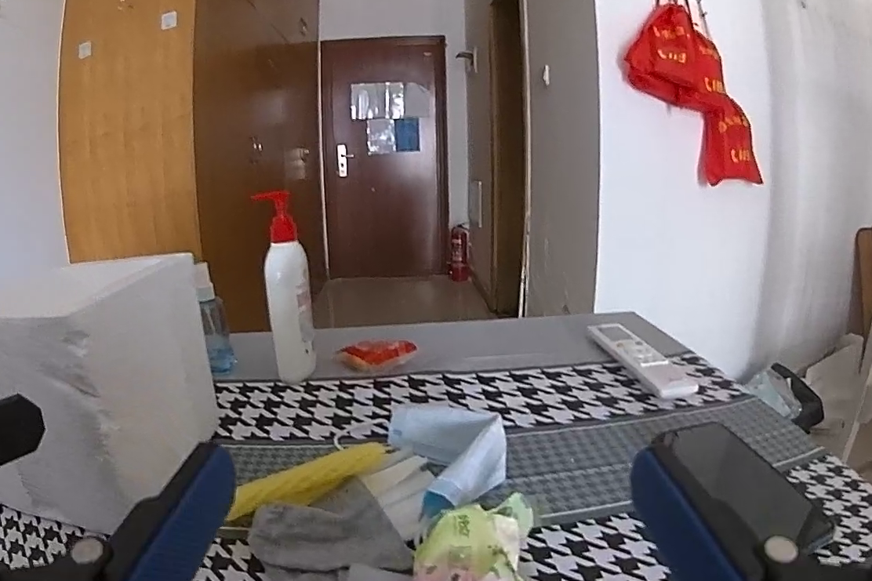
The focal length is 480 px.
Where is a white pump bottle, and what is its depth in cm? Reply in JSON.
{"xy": [286, 310], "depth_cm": 46.8}
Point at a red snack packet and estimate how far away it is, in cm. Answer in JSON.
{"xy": [376, 353], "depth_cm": 50.9}
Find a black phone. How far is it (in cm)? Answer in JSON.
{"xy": [738, 481], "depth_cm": 27.9}
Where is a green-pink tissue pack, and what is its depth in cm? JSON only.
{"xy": [472, 564], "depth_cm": 21.8}
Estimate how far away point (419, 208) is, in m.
3.92
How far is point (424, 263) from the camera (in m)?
4.05
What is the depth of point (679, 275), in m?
1.46
